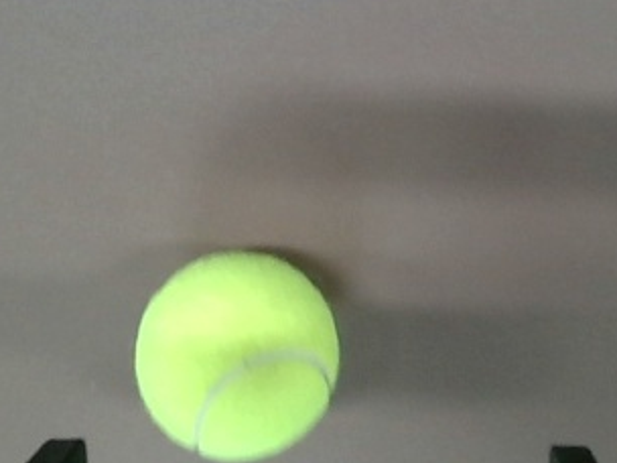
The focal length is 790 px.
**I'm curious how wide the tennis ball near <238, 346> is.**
6.2 centimeters

